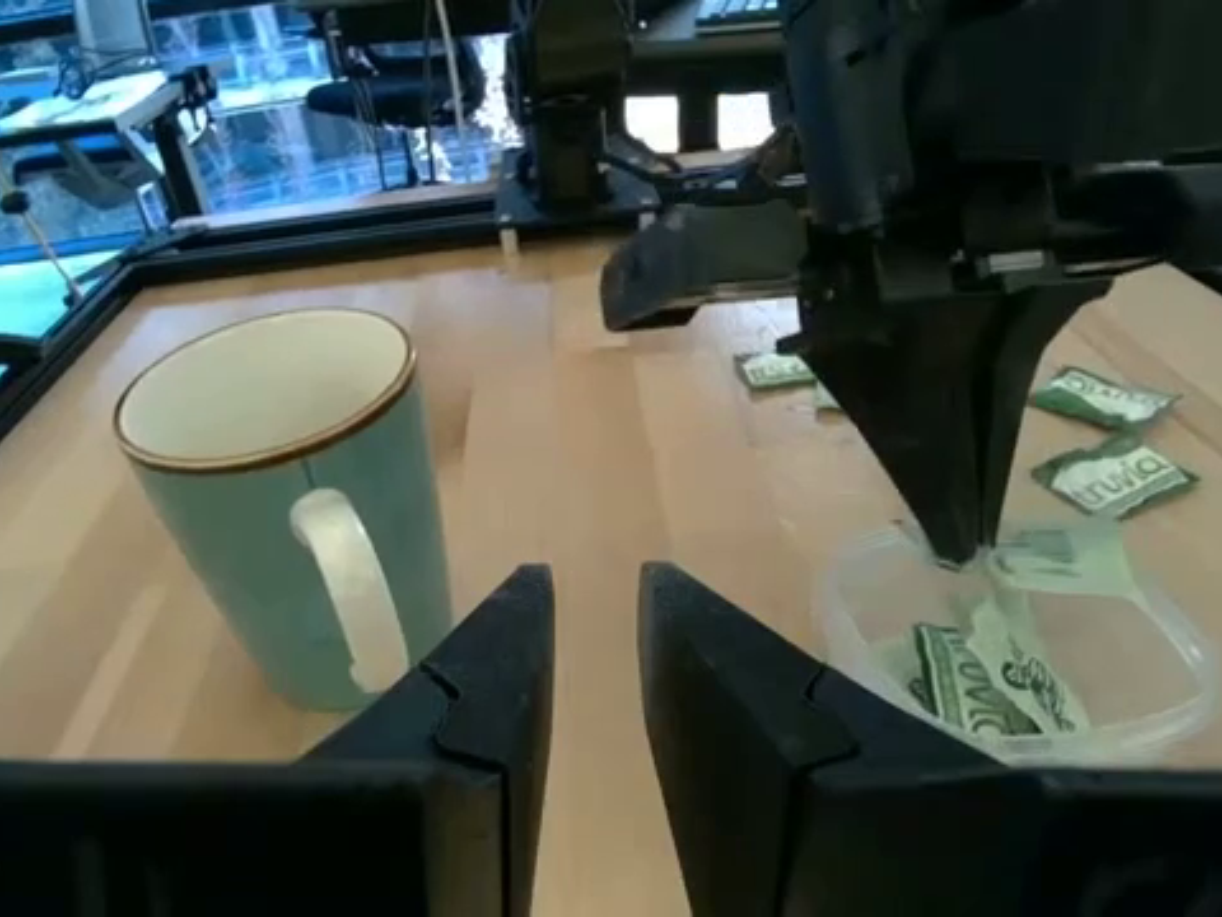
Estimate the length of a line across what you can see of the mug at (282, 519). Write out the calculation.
Actual span ≈ 8.2 cm
Edge pixels: (197, 570), (427, 434)
Span in pixels = √((427 − 197)² + (570 − 434)²) = 267 px
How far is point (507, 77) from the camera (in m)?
0.602
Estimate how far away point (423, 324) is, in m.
0.553
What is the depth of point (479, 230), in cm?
65.9
